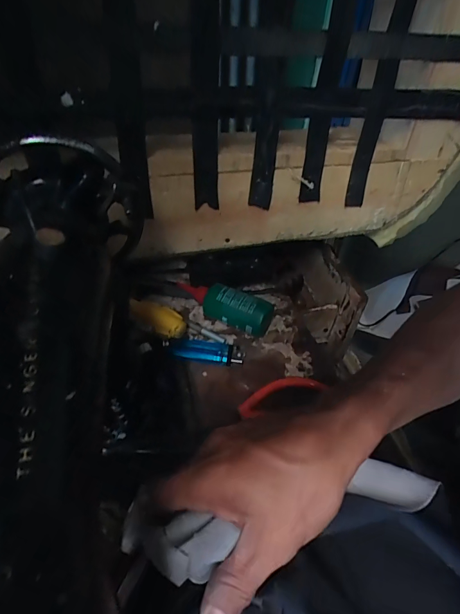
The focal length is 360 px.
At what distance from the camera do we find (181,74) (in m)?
0.347

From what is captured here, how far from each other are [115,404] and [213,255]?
9.61 inches

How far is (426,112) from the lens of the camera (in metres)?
0.465

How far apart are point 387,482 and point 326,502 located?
0.284 ft

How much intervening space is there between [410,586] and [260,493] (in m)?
0.146

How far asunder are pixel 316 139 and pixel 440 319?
0.267m

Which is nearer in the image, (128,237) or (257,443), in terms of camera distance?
(257,443)

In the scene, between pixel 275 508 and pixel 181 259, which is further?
pixel 181 259

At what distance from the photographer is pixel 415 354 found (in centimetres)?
25.7

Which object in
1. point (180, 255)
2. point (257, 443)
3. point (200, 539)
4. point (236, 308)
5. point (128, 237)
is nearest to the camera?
point (200, 539)

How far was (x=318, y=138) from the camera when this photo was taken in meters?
0.436

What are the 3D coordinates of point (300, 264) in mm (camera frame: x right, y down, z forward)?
(123, -73, 624)

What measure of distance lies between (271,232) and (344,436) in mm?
333

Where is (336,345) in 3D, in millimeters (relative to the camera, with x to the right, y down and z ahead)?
(170, 62, 571)

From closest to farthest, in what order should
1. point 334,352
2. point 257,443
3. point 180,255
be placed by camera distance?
point 257,443 < point 180,255 < point 334,352

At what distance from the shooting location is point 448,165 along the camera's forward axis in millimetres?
527

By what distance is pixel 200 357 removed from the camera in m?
0.380

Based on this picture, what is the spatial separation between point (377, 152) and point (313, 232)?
0.130m

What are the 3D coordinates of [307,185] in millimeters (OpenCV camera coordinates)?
(98, -155, 456)

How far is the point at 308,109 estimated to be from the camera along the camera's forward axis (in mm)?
404

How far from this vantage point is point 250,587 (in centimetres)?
19.9

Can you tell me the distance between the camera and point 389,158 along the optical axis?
487 mm

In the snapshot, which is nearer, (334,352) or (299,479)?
(299,479)
